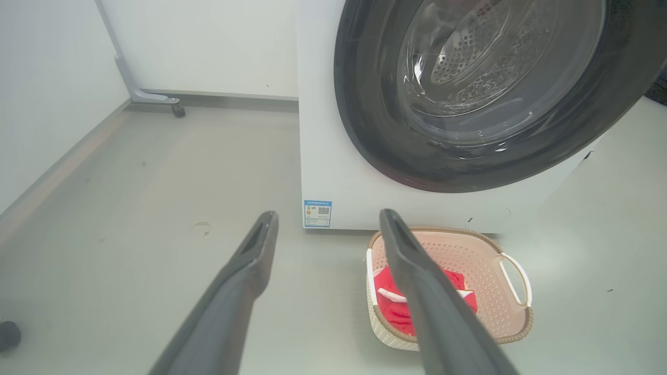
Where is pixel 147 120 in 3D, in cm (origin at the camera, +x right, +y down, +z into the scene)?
(-82.7, -35.4, 110.5)

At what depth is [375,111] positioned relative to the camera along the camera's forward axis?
1.365 ft

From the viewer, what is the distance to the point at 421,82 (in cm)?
42.7

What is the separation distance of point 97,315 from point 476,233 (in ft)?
2.836

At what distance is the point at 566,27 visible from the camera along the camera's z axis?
0.355m

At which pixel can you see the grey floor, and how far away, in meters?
(156, 208), 0.766 meters

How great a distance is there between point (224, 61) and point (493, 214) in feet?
3.695

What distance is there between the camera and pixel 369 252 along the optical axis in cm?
51.2

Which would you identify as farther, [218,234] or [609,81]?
[218,234]

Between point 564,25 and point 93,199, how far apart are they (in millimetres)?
1203

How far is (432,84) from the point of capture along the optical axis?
1.428 ft

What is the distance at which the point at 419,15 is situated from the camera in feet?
1.123

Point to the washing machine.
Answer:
(334,157)

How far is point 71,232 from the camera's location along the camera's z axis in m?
0.686

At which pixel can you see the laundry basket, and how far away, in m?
(492, 291), 0.550 m

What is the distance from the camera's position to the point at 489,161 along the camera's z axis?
1.561ft

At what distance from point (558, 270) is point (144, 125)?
62.33 inches

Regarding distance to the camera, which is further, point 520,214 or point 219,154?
point 219,154

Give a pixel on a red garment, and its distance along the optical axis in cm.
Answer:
(392, 307), 55.7 cm

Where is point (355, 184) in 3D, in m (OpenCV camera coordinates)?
(0.047, -0.036, 0.575)

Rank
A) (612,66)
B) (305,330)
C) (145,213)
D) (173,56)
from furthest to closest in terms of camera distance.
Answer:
(173,56)
(145,213)
(305,330)
(612,66)
